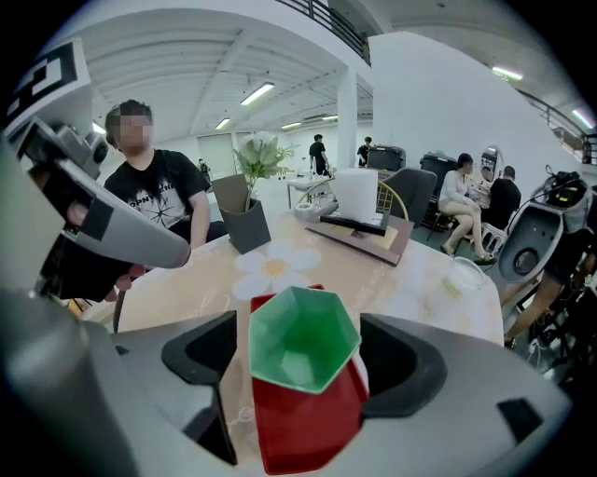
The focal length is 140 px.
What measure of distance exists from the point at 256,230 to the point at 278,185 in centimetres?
388.9

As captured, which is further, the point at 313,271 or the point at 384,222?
the point at 384,222

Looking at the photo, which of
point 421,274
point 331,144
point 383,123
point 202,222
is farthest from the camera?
point 331,144

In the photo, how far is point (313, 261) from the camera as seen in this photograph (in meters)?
0.263

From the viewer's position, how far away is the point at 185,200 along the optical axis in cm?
50.5

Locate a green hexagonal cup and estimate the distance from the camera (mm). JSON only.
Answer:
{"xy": [303, 348], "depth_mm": 132}

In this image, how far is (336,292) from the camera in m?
0.202

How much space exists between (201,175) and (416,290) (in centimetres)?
83.0

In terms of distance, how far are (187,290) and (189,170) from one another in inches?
21.75

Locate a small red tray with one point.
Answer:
(309, 432)

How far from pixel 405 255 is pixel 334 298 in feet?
0.817

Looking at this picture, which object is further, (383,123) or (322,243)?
(383,123)

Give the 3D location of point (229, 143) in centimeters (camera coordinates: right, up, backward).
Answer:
(-231.6, 333.1, -389.5)

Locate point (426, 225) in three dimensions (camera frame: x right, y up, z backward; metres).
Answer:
(1.843, 0.239, -1.604)

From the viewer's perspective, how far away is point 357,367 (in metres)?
0.113

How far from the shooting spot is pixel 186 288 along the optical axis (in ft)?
0.707

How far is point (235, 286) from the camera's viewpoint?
0.727 ft

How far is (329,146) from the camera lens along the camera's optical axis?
153.59 inches

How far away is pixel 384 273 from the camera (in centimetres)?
22.1
